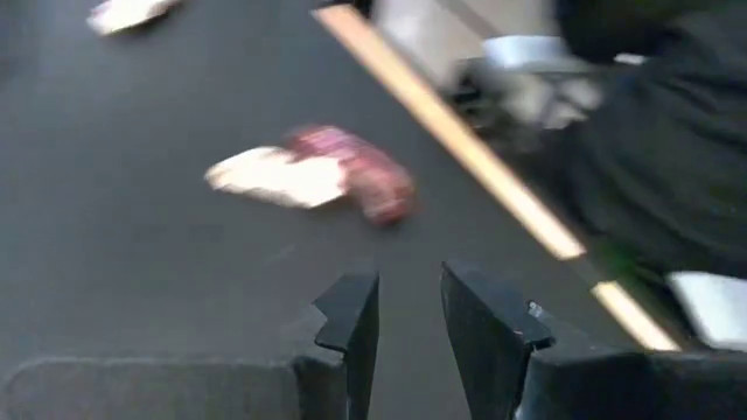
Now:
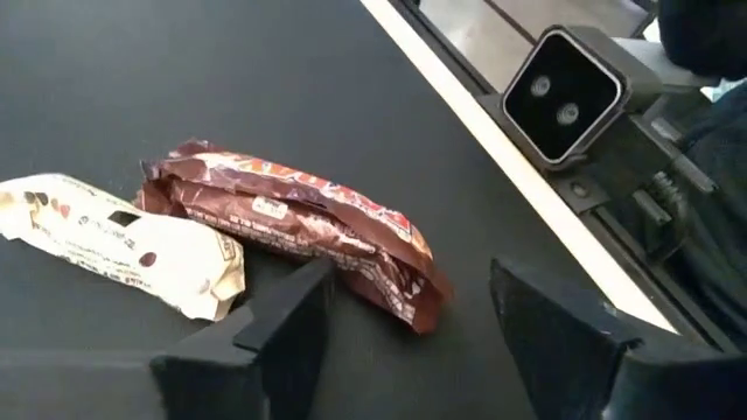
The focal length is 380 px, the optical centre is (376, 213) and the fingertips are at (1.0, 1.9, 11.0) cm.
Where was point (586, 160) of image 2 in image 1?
[503, 130]
